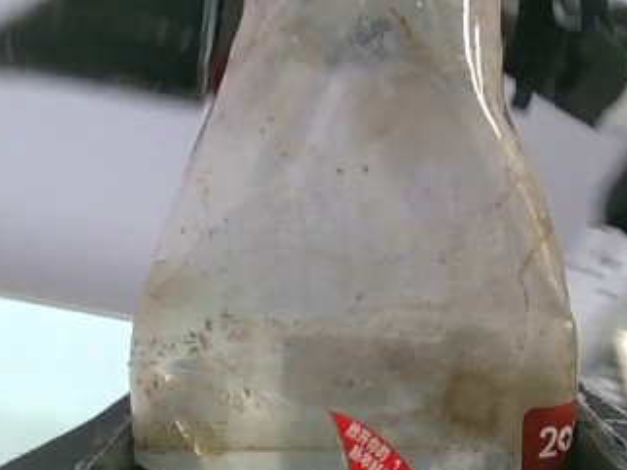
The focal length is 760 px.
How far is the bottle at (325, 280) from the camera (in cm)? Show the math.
Actual size ~ 5.9 cm
Opposite edges: (150, 280), (563, 280)
Apparent size = 563 - 150 = 413 px
Distance from the camera = focal length * actual size / apparent size = 760 * 5.9 / 413 = 10.9 cm
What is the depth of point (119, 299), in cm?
89.6
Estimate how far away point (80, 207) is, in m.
0.833
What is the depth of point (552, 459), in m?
0.110
